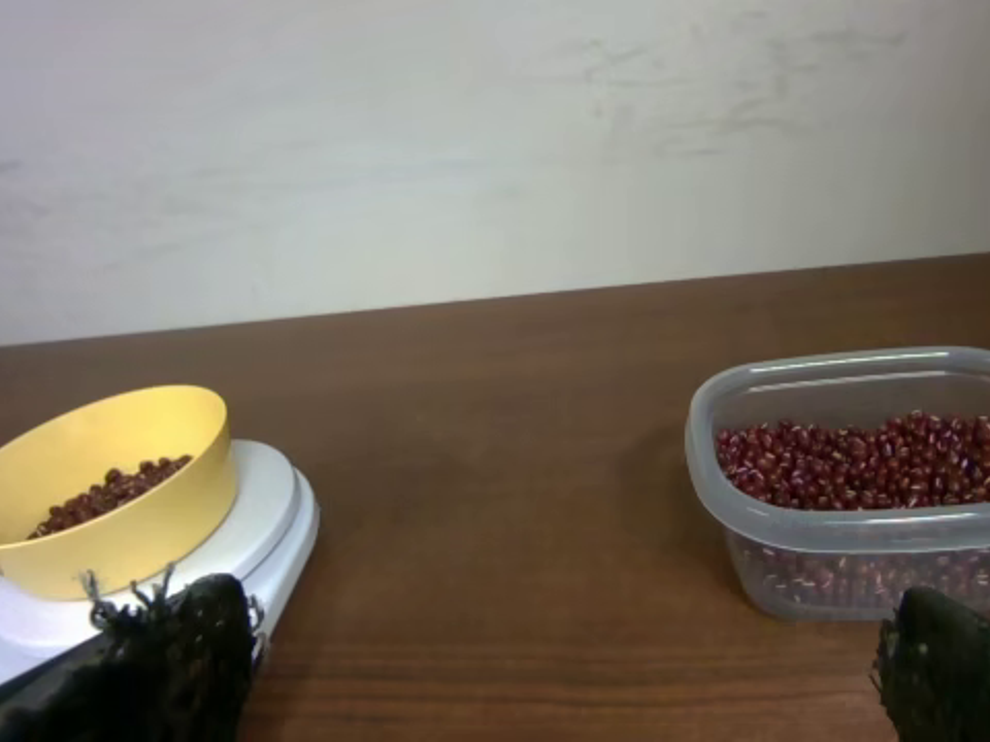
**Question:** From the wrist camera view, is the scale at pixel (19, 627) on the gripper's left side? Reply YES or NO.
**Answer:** YES

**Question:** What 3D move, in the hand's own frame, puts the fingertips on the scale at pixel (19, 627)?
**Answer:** 24.3 centimetres to the left / 15.0 centimetres down / 14.2 centimetres forward

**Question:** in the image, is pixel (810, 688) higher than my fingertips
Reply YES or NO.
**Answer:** NO

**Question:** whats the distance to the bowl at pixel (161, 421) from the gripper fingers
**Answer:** 35.1 centimetres

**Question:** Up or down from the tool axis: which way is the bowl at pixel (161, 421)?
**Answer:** down

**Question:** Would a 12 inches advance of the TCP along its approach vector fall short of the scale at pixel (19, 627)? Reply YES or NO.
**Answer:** NO

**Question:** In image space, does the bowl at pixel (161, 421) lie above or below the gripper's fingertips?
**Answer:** above

